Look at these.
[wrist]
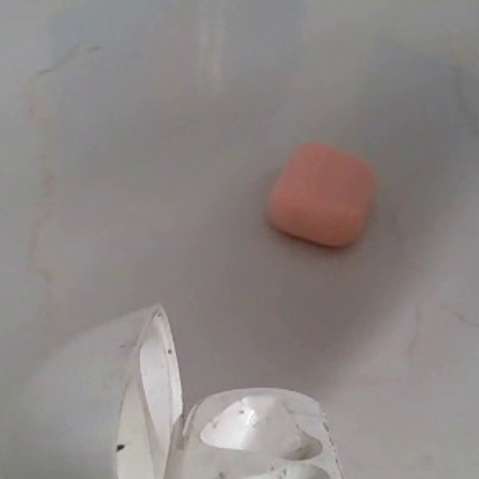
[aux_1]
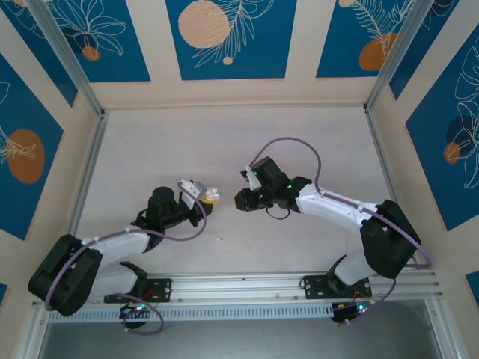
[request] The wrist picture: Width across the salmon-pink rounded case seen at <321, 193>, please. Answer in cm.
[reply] 4.6 centimeters
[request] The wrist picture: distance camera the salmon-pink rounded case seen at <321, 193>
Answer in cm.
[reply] 29.1 centimeters
